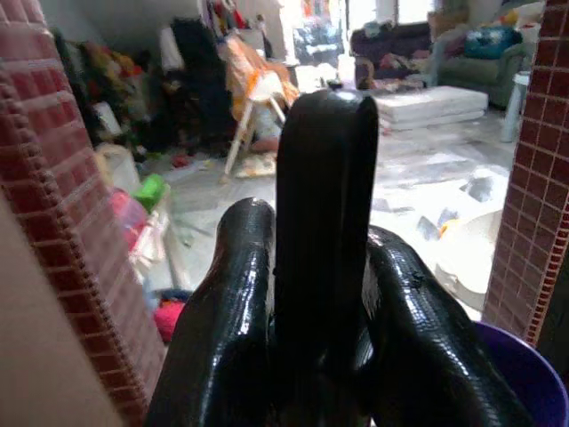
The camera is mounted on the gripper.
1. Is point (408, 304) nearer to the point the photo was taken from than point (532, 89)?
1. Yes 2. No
1
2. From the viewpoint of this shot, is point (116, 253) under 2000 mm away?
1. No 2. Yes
2
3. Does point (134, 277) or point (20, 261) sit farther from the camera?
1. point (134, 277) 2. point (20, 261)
1
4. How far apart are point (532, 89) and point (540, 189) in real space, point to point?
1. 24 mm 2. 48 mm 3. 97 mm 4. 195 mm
4
